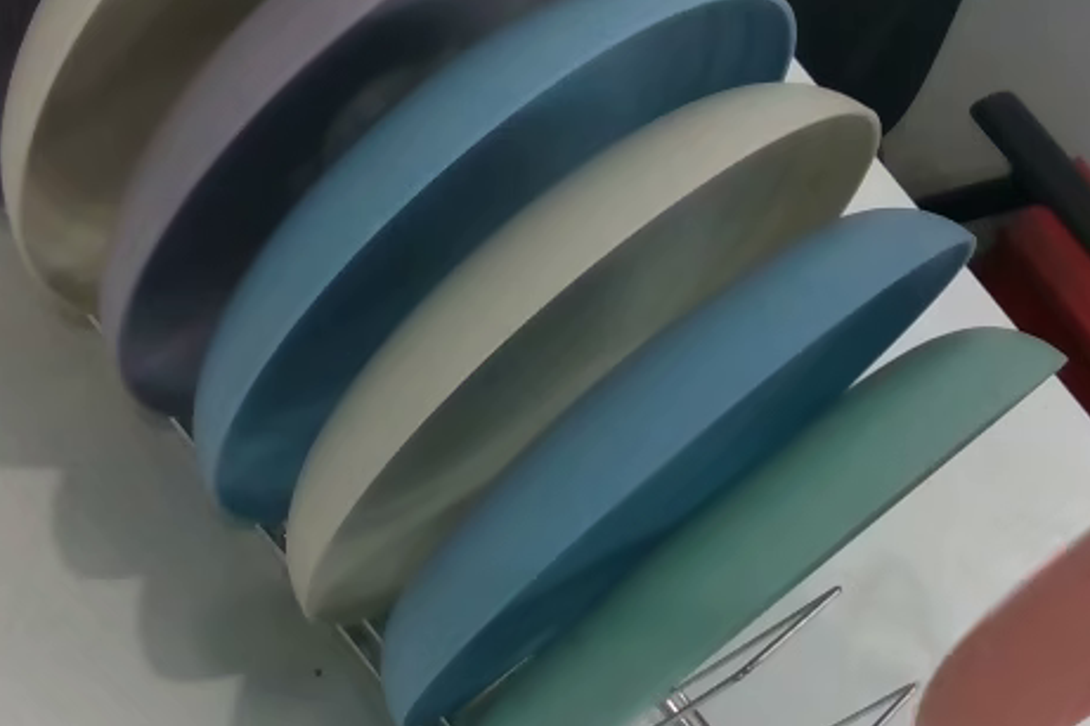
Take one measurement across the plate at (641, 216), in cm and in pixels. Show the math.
Real span ≈ 15.5 cm
Opposite edges: (289, 552), (821, 90)
Span in the image = √((821 − 289)² + (552 − 90)²) = 705 px
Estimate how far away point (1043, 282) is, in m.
1.80
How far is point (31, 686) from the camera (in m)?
0.35
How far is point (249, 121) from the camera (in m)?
0.28
